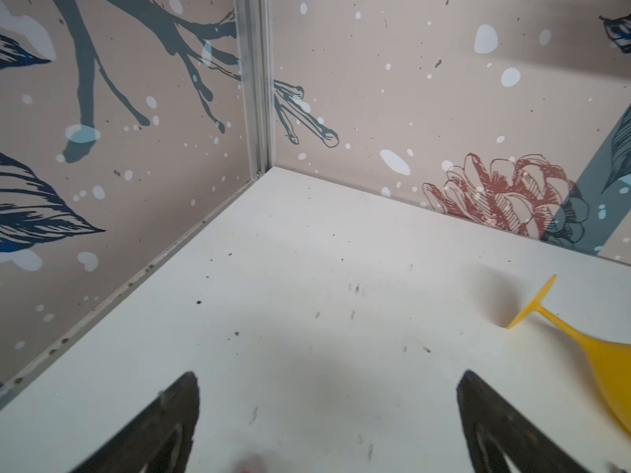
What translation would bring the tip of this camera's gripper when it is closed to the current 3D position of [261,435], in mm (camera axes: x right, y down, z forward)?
(-46, 101, 125)

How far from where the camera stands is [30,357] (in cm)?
29.6

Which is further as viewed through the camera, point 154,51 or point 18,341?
point 154,51

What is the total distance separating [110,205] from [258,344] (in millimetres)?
237

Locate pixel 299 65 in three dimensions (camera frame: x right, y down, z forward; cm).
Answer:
(-2.7, -28.0, 46.1)

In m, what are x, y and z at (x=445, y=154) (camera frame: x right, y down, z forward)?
(0.228, -0.133, 0.450)

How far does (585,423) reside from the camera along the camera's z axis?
0.771ft

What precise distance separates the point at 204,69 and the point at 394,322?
1.378 ft

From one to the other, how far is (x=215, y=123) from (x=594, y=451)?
0.579 metres

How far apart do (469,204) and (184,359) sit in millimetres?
490

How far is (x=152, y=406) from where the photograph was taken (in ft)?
0.257

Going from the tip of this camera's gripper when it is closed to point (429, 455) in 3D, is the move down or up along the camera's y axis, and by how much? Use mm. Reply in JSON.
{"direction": "down", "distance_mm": 117}

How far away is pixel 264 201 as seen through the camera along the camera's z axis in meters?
0.450

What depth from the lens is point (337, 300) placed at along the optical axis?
0.318 meters

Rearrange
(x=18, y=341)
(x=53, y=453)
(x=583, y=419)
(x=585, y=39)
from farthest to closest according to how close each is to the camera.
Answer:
(x=585, y=39)
(x=18, y=341)
(x=583, y=419)
(x=53, y=453)

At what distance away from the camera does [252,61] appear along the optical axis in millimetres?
457

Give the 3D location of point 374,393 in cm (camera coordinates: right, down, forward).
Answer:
(5.6, 13.5, 24.6)

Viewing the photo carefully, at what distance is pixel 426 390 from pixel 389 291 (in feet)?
0.362

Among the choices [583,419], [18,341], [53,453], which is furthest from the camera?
[18,341]

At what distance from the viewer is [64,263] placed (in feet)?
0.981

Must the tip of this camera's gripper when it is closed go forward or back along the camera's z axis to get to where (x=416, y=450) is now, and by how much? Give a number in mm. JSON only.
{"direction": "forward", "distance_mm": 122}

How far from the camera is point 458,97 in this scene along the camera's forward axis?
1.313 feet

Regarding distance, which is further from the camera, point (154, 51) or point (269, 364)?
point (154, 51)

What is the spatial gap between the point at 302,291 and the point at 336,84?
341mm

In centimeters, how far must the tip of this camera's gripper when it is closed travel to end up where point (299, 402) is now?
16.9

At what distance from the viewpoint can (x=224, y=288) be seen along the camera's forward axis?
0.321 m
